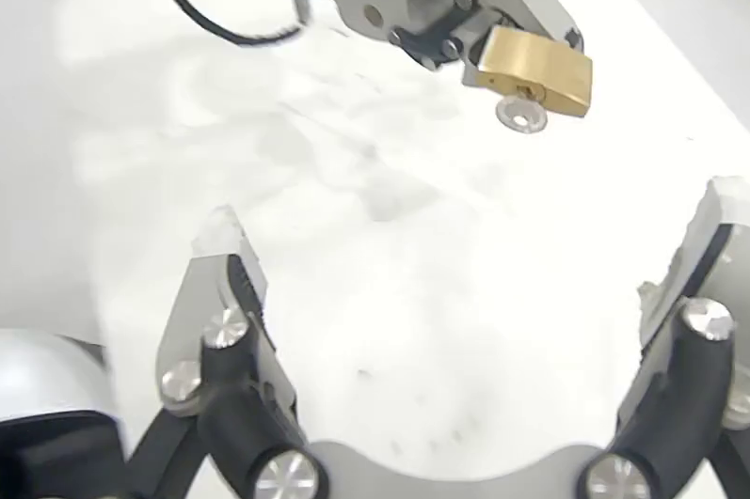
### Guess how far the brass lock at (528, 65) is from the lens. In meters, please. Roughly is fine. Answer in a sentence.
The brass lock at (528, 65) has a depth from the camera of 0.18m.

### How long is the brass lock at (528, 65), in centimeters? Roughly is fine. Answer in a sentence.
The real-world length of the brass lock at (528, 65) comes to approximately 5cm.

